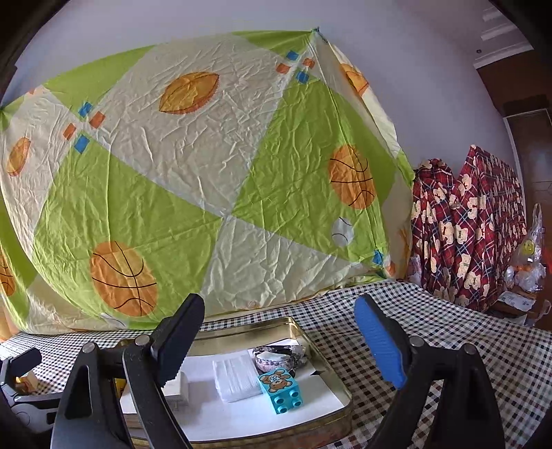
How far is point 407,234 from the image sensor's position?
0.573 meters

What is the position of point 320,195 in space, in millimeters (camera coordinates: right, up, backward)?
(92, 92, -453)

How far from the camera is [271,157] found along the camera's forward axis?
418 millimetres

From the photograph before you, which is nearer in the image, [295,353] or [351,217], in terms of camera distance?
[295,353]

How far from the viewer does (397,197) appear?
560mm

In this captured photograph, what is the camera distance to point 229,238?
39.7cm

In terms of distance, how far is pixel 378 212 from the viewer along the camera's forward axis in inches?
19.11

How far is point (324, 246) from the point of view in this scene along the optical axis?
0.457 metres

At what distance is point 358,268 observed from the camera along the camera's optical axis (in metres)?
0.480

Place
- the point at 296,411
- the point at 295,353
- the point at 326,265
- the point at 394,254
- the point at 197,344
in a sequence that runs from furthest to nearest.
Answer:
the point at 394,254 → the point at 326,265 → the point at 197,344 → the point at 295,353 → the point at 296,411

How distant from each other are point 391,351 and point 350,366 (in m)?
0.204

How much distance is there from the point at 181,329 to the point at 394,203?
625 millimetres

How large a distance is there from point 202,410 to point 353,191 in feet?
1.646

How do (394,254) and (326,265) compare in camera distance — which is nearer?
(326,265)

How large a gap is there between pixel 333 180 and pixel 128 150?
45.2 cm

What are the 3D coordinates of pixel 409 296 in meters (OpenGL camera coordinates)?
(0.270, -0.121, -0.365)

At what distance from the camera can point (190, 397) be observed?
186mm
